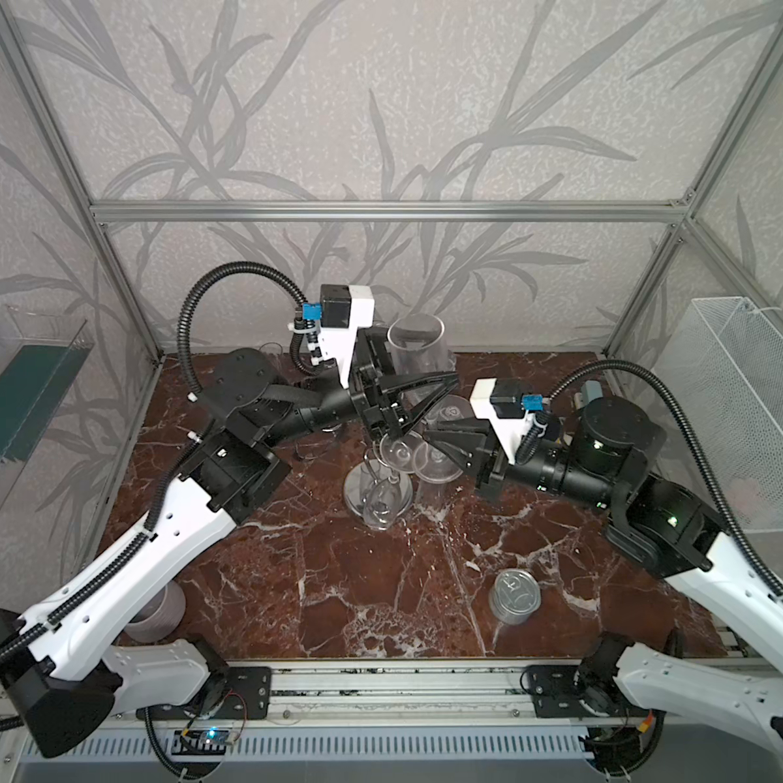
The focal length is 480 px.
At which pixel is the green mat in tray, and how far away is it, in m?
(15, 411), 0.642 m
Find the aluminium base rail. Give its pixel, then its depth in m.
(381, 714), 0.742 m
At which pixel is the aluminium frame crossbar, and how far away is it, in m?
(100, 211), 0.959 m
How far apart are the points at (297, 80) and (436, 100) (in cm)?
24.0
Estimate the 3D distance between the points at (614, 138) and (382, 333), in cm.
71.6
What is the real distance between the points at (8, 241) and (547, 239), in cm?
102.0
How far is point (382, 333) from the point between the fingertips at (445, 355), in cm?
7.0
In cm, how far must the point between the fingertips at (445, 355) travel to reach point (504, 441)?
10.5
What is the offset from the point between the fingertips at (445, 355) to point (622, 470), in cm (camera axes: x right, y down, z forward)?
15.6, 10.8, -3.9
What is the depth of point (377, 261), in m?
1.09
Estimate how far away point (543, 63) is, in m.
0.79
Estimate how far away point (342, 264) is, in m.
1.09
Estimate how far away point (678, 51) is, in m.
0.78
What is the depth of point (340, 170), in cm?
92.7
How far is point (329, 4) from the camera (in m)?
0.73
